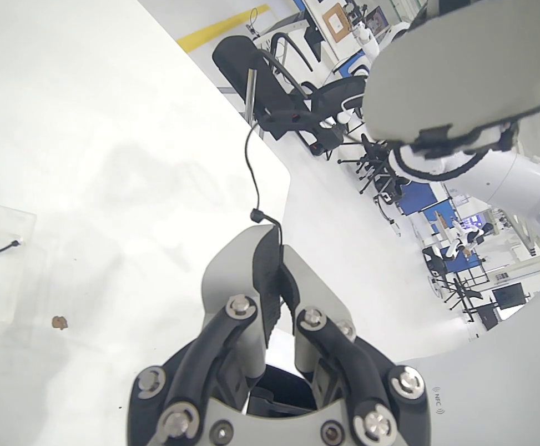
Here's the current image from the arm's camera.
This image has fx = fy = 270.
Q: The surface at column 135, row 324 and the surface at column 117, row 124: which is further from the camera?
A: The surface at column 117, row 124.
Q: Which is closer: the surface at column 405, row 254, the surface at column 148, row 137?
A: The surface at column 148, row 137.
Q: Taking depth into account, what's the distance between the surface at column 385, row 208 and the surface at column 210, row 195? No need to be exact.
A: Roughly 442 cm.
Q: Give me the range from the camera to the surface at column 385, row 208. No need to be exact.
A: Roughly 438 cm.
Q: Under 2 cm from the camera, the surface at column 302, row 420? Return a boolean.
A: False
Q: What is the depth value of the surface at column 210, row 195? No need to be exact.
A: Roughly 46 cm.
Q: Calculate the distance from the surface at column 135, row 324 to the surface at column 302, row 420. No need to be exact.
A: Roughly 27 cm.
